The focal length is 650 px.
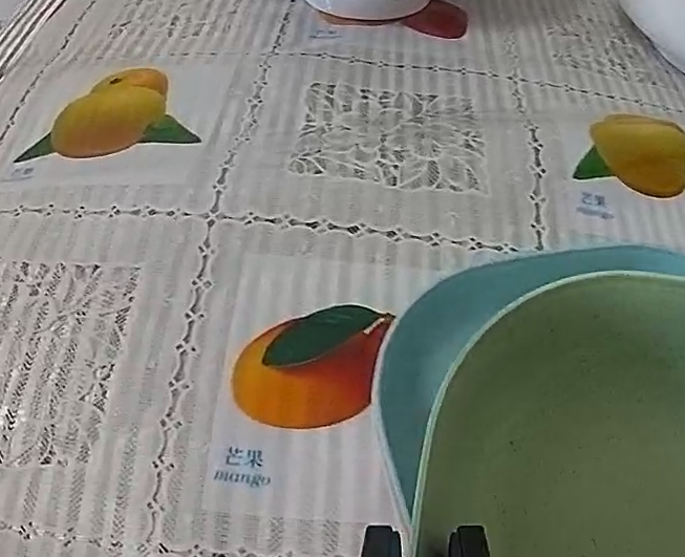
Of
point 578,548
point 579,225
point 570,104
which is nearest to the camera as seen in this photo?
point 578,548

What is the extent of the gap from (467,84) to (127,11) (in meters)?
0.206

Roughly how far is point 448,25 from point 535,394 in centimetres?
26.4

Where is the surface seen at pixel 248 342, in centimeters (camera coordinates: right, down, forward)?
(-3.1, 2.1, 21.1)

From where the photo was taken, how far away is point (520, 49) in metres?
0.332

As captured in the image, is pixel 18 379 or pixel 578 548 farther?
pixel 18 379

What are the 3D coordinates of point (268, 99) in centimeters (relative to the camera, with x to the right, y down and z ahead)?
(-3.5, -8.4, 29.1)

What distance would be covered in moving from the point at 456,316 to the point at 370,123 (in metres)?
0.134

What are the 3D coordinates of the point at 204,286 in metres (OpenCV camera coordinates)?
(-0.049, 0.002, 0.224)

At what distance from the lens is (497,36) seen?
340 mm

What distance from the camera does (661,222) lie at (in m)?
0.253

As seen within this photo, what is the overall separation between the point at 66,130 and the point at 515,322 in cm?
23.2

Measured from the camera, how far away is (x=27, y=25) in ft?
1.145

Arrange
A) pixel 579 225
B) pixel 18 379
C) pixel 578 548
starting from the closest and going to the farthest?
1. pixel 578 548
2. pixel 18 379
3. pixel 579 225

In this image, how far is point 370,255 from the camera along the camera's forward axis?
23.4 cm

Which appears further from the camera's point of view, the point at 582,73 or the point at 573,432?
the point at 582,73

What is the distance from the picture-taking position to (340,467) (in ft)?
0.607

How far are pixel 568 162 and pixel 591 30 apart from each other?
0.484 feet

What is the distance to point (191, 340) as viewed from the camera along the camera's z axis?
0.691ft

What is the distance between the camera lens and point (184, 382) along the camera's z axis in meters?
0.201

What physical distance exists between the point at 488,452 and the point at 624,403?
3.9 cm

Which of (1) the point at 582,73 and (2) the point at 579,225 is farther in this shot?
(1) the point at 582,73

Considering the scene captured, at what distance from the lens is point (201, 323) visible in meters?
0.215
